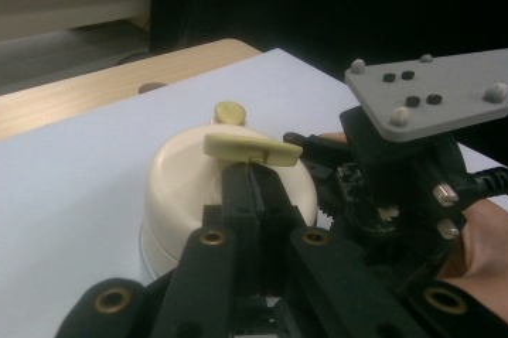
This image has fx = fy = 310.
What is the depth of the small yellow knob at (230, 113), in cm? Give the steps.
Actual span: about 1.8 cm
Opposite edges: (214, 113), (245, 113)
Span in pixels = 245 - 214 = 31 px
Distance from the camera = focal length * actual span / span in pixels = 310 * 1.8 / 31 = 18.0 cm
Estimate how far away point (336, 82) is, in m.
0.479
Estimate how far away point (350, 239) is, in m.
0.133
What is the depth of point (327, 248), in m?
0.068
